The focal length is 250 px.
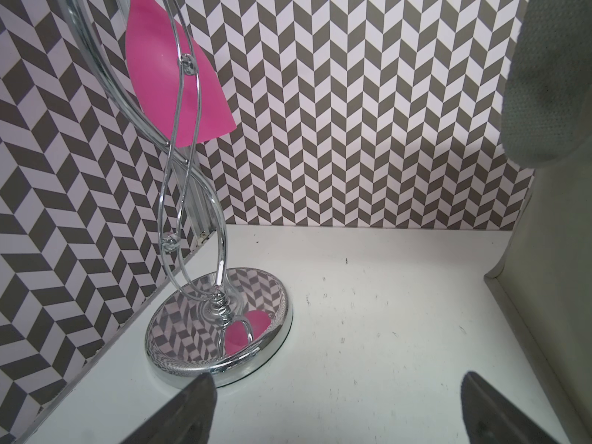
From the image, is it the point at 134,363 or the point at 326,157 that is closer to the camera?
the point at 134,363

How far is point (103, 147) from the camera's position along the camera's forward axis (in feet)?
1.181

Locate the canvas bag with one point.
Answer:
(585,231)

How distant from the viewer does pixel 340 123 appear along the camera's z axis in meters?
0.438

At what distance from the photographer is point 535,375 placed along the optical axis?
0.204 meters

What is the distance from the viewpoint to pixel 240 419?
0.687 feet

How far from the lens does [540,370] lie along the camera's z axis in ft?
0.681

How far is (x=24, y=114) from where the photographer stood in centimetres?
28.1

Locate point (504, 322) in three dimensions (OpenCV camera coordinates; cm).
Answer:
(23.3, 10.5, 25.3)

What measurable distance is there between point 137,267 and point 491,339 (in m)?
0.478

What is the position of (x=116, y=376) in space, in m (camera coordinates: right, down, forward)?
(-0.184, 0.150, 0.269)

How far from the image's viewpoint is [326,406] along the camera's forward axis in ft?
0.686

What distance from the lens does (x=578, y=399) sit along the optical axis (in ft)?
0.589

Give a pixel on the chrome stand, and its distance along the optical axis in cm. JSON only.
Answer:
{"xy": [220, 327], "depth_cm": 28.3}

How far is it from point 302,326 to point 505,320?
0.227 meters

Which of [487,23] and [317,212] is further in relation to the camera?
[317,212]

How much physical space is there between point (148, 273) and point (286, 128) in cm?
32.7

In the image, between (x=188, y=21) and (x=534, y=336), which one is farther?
(x=188, y=21)

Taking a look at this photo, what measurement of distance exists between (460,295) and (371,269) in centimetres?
11.6
